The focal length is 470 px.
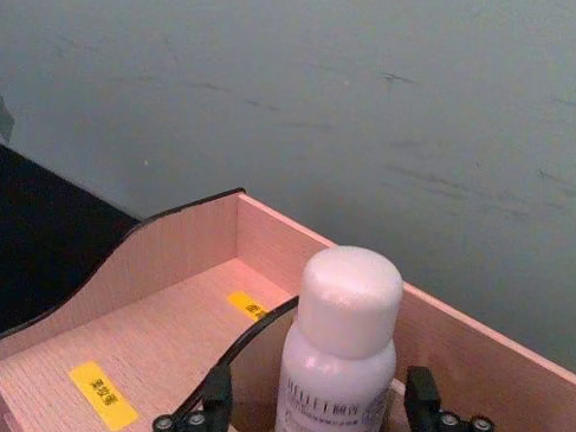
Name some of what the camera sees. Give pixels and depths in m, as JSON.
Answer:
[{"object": "upright tall white cylindrical bottle", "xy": [337, 359], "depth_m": 0.159}]

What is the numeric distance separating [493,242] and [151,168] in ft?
1.187

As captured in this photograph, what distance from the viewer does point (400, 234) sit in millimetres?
347

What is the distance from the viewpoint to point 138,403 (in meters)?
0.233

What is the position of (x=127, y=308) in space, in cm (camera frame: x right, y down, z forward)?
(-10.2, 5.9, 29.6)

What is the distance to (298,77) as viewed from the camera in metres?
0.354

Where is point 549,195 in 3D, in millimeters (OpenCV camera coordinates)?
(155, -12, 272)

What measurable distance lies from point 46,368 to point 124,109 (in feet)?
1.079

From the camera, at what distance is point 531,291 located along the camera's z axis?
0.979 feet

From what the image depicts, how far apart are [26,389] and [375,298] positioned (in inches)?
7.59

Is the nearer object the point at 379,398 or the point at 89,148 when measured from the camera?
the point at 379,398

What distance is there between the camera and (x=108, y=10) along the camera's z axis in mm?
465

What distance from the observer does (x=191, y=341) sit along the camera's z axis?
0.275 metres

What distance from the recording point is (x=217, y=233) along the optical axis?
331 millimetres

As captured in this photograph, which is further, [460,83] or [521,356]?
[460,83]

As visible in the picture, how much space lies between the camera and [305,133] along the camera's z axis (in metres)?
0.369

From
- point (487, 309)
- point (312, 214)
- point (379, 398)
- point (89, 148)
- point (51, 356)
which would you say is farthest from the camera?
point (89, 148)
